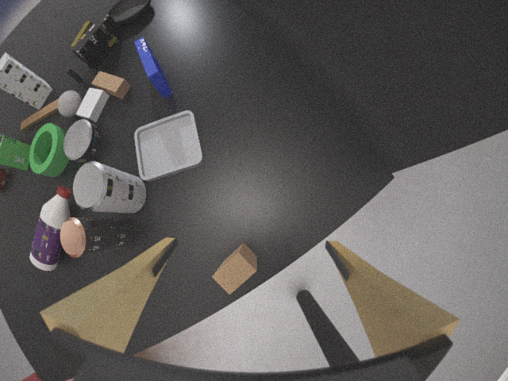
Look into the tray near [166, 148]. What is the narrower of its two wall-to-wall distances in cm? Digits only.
8.8
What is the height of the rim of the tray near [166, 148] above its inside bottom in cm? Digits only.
1.0
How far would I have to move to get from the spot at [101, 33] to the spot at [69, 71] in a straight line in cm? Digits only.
11.4
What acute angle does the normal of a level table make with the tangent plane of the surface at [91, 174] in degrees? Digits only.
90
